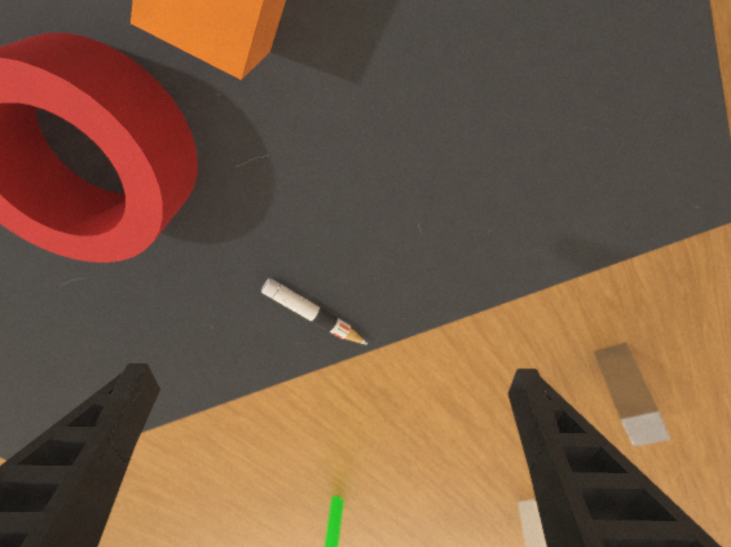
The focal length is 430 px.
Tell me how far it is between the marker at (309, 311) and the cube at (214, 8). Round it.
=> 21 cm.
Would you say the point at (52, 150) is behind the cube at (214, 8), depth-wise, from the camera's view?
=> Yes.
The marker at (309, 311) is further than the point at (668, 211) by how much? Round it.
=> 7 cm.
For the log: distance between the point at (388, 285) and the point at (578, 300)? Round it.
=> 126 cm.
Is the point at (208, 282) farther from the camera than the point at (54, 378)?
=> No.
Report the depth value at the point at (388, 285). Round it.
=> 32 cm.
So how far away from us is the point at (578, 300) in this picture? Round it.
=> 138 cm.
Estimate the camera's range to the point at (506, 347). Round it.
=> 155 cm.
